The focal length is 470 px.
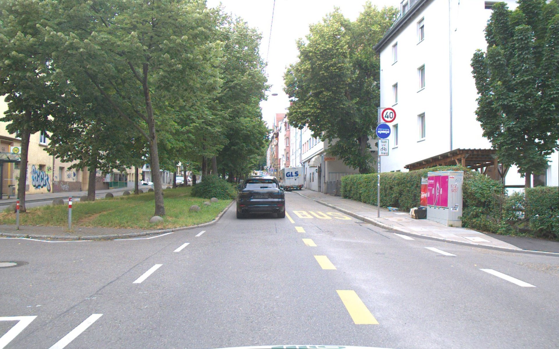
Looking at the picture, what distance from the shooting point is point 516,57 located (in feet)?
50.2

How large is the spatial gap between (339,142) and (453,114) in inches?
630

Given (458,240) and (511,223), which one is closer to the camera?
(458,240)

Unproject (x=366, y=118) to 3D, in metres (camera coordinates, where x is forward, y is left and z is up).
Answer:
(38.99, -6.84, 4.18)

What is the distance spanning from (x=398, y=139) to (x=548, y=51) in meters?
17.8

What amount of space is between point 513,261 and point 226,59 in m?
9.45

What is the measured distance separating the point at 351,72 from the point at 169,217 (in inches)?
1061

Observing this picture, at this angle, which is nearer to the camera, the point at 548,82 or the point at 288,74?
the point at 548,82

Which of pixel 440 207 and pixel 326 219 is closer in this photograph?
pixel 440 207

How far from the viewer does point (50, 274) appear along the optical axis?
738cm

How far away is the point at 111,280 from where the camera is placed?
6872 millimetres

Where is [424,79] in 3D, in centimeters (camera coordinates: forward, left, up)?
(2769, -830, 516)

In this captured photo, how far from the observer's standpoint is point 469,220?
51.4 feet

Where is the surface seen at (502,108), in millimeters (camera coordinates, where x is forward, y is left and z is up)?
(15433, -7153, 1991)

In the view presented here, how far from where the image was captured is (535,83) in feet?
50.5

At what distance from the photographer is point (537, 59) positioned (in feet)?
51.8

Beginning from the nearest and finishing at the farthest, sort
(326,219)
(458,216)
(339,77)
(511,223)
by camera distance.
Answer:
1. (511,223)
2. (458,216)
3. (326,219)
4. (339,77)

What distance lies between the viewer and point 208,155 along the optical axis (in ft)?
90.7

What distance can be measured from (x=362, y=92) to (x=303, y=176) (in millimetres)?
17491

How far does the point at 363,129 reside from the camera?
3921 centimetres

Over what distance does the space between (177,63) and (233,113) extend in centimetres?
1765

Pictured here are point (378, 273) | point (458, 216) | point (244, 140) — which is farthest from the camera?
point (244, 140)

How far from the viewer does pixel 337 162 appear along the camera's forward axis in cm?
4916
